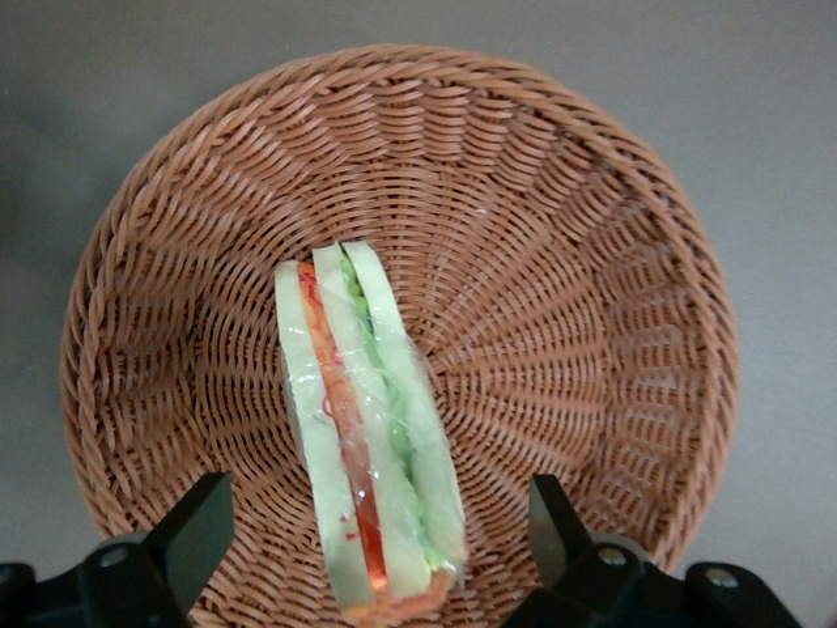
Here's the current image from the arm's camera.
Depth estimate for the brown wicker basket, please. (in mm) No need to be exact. 255mm
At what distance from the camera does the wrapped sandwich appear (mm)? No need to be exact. 178mm
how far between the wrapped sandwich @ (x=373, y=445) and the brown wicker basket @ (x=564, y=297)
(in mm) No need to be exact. 130mm
